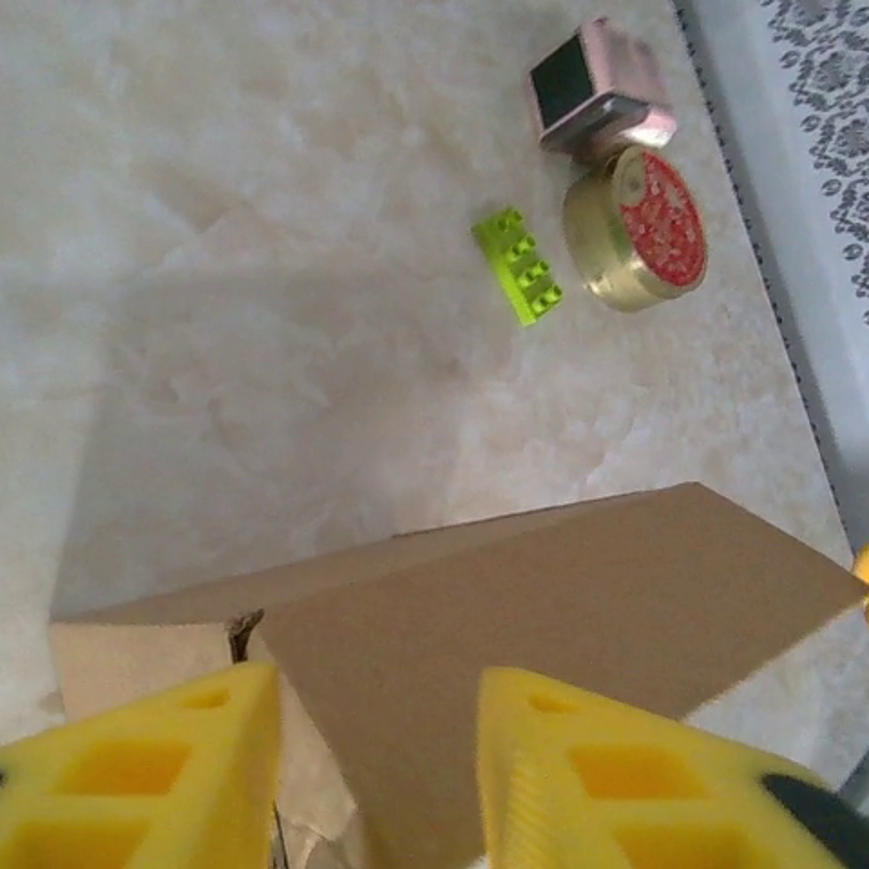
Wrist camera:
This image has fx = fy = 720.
> If someone accidentally deleted half the image and the part of the round tin at (639, 225) vanished, which half went, right or left? Answer in JSON.
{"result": "right"}
> If the round tin at (639, 225) were pushed to the right in the image, would it end up nearer the photo's centre? Answer in JSON.
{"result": "no"}
